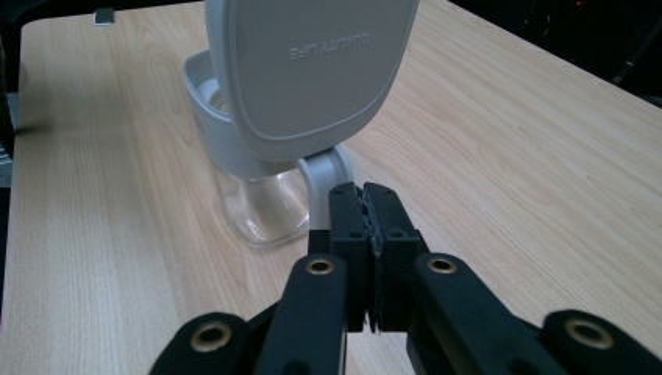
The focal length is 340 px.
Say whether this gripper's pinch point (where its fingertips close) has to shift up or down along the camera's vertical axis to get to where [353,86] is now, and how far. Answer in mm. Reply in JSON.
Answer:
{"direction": "up", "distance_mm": 47}

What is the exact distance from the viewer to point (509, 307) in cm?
20.8

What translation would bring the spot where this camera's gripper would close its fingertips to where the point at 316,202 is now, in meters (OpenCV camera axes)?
(-0.015, 0.000, 0.044)

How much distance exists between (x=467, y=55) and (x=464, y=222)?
0.282 meters

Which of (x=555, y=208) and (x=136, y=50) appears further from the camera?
(x=136, y=50)

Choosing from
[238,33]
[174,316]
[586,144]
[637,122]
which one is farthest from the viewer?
[637,122]

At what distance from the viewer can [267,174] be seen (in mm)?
169

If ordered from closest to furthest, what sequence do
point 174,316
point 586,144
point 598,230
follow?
1. point 174,316
2. point 598,230
3. point 586,144

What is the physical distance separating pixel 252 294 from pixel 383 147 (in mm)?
169

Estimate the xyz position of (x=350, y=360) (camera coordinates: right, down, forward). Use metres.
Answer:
(0.011, 0.094, 0.183)

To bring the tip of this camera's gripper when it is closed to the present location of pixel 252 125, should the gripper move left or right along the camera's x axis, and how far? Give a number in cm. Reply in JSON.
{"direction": "left", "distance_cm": 3.7}

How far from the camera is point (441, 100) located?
360 millimetres

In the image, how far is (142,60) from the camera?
14.96 inches

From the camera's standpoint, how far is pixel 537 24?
1.517 m

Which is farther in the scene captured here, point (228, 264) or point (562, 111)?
point (562, 111)

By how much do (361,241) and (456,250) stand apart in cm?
17.6

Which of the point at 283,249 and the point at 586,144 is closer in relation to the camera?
the point at 283,249

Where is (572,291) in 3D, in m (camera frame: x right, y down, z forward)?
(0.156, 0.067, 0.217)

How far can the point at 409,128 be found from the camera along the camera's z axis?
0.323 m

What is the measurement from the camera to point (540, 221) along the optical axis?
0.256 meters

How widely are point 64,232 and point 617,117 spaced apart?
0.512m

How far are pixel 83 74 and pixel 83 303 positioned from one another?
0.271 m

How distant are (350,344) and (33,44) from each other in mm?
475

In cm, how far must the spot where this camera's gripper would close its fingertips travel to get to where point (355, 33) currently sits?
6.2

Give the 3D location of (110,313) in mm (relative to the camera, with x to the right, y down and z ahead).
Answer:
(-125, 72, 192)

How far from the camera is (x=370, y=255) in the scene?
0.082 meters

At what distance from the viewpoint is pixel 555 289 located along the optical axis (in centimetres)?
21.7
